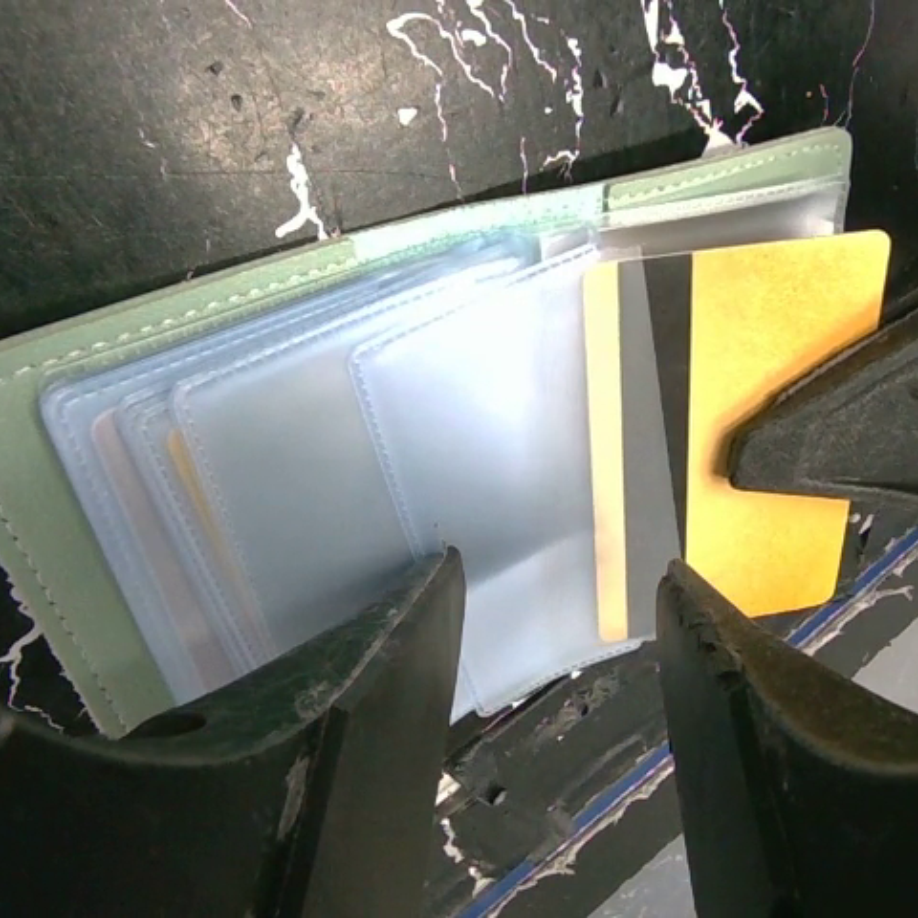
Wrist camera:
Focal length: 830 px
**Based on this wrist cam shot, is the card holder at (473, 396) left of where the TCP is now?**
yes

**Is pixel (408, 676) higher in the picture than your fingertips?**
no

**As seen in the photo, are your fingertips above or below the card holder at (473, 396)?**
below

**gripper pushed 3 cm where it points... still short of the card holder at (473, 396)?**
no

